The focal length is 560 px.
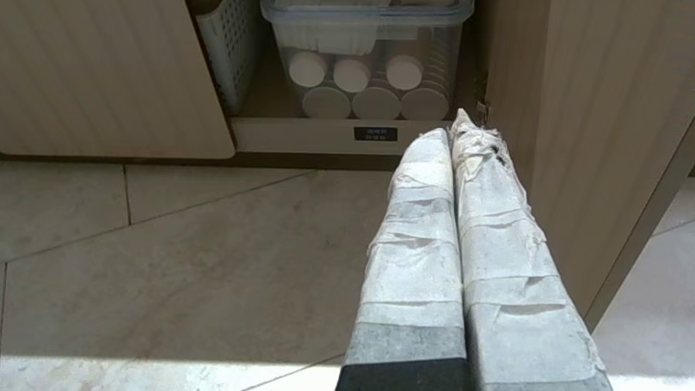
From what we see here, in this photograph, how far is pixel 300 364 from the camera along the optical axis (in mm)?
769

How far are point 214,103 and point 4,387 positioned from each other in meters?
0.471

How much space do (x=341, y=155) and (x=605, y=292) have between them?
1.981 ft

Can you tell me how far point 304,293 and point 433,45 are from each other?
40.7 centimetres

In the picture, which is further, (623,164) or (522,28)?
(522,28)

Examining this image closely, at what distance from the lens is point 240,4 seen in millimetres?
887

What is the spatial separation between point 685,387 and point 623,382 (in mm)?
82

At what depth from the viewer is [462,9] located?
73.1cm

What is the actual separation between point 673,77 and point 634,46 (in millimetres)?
49

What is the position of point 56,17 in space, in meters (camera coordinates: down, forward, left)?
(-0.232, 0.751, 0.376)

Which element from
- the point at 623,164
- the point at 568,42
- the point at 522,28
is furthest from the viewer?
the point at 522,28

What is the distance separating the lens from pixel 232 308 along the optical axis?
83.1 centimetres

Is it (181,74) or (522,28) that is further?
(181,74)

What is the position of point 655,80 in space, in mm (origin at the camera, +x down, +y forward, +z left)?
(-67, 303, -179)

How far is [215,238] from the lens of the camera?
911 mm

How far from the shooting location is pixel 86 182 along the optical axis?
100.6 cm

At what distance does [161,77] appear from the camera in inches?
32.10

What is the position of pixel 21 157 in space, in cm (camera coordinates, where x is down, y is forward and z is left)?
(-6.9, 104.6, 57.6)

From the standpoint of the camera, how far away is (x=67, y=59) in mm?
806

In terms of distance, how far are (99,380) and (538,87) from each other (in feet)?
2.214

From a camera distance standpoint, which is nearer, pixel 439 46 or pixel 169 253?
pixel 439 46

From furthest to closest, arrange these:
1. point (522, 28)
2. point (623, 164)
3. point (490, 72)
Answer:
point (490, 72)
point (522, 28)
point (623, 164)

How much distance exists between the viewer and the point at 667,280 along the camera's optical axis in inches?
31.12
